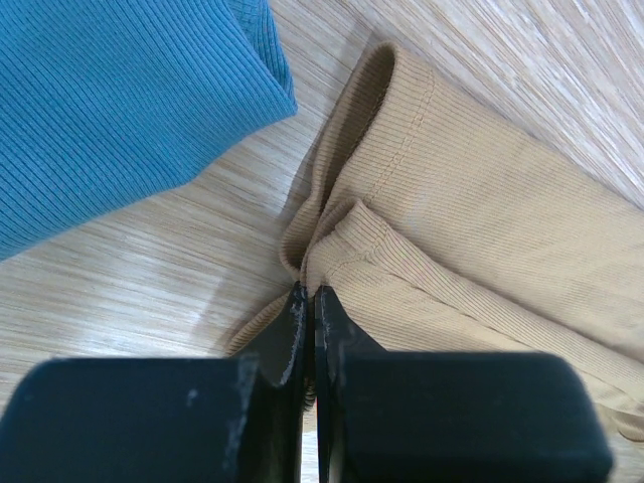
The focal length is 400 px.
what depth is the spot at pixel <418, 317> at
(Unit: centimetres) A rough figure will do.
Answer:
18 cm.
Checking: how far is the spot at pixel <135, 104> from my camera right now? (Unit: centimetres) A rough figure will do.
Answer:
9 cm.
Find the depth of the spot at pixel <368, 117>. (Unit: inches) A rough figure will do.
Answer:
5 in.
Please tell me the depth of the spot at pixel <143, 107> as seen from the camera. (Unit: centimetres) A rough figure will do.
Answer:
9 cm.
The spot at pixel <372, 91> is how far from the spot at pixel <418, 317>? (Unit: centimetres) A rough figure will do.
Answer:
10 cm.
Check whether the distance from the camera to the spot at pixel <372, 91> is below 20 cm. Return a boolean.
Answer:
True
